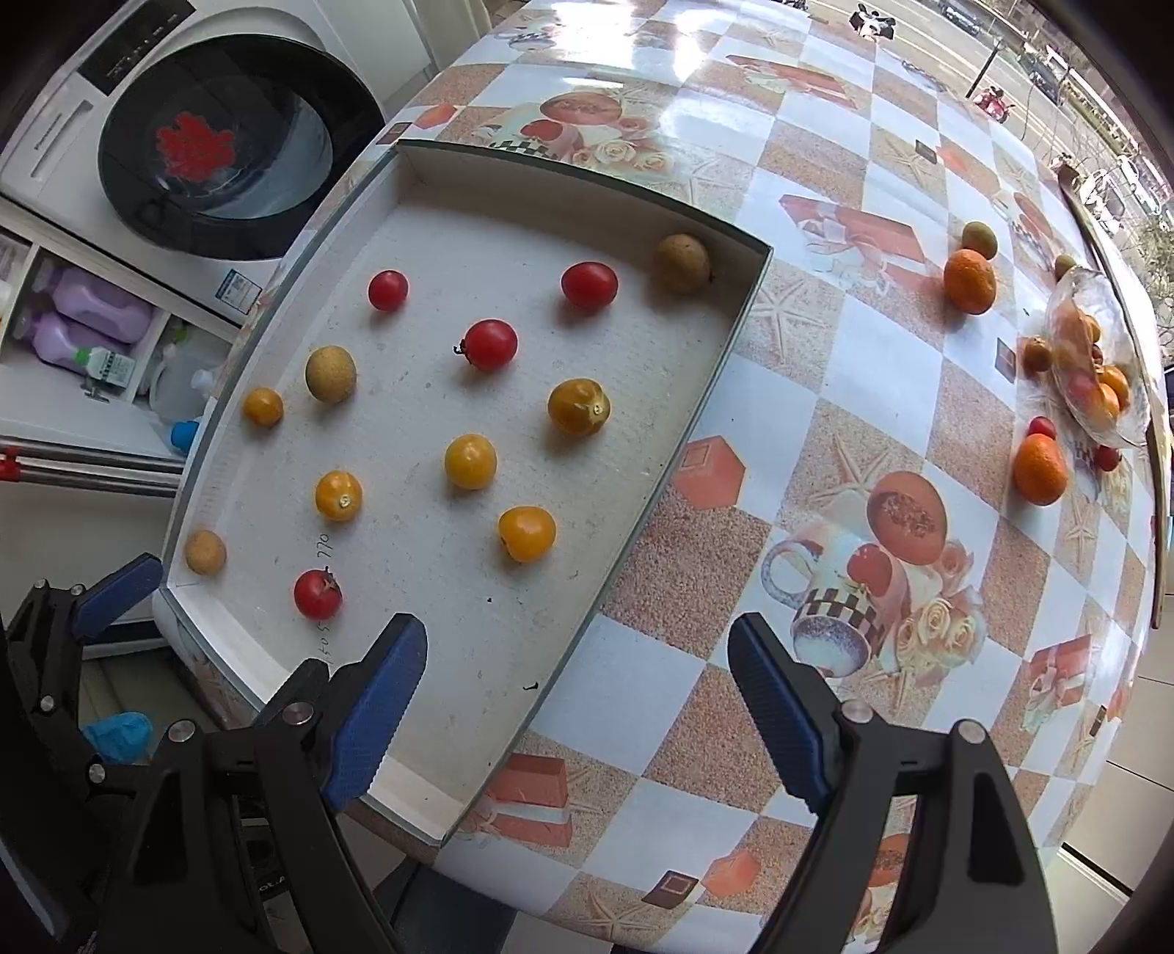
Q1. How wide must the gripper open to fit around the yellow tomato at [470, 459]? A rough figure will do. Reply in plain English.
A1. My estimate is 2 centimeters.

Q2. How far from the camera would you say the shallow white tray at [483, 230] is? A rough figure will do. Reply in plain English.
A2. I'd estimate 20 centimeters.

